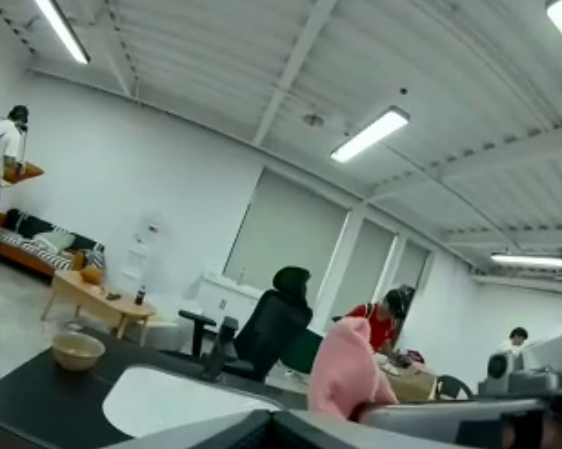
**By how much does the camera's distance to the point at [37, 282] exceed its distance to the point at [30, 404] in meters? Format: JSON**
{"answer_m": 2.19}

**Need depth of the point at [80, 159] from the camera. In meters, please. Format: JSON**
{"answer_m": 3.30}

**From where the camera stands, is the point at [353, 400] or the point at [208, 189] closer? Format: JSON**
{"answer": "point at [353, 400]"}

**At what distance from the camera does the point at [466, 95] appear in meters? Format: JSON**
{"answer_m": 1.90}

